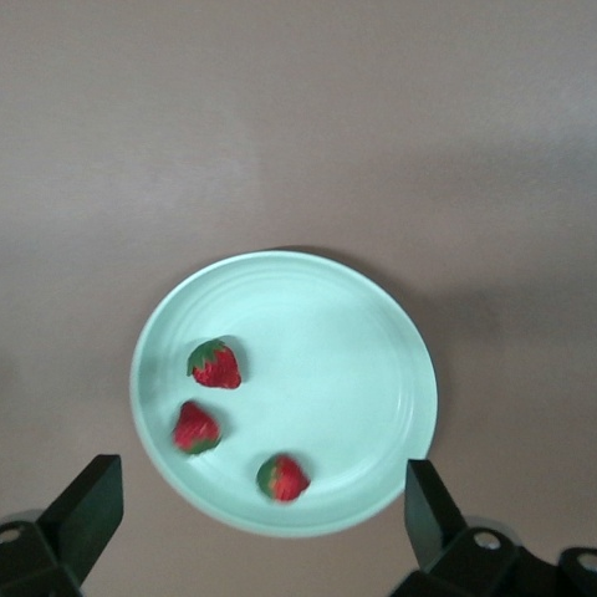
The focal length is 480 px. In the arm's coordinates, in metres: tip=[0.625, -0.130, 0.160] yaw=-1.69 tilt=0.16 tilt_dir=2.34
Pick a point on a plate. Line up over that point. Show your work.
Plate: at (391, 373)
Going straight down, the gripper lands at: (304, 345)
Gap right in the image ≈ 0.057 m
Gap up in the image ≈ -0.017 m
Image right, in the arm's axes = (cos(yaw), sin(yaw)) = (cos(-1.69), sin(-1.69)) = (-0.119, -0.993)
Image up, in the arm's axes = (-sin(yaw), cos(yaw)) = (0.993, -0.119)
Move = gap right · image right + gap up · image up = 0.057 · (-0.119, -0.993) + (-0.017) · (0.993, -0.119) = (-0.024, -0.055) m
New position = tip + move = (0.625, -0.130) + (-0.024, -0.055) = (0.601, -0.185) m
Length of the move = √((-0.024)² + (-0.055)²) = 0.060 m
Lined up before moving (within 0.02 m)? 0.060 ≥ 0.02, so no
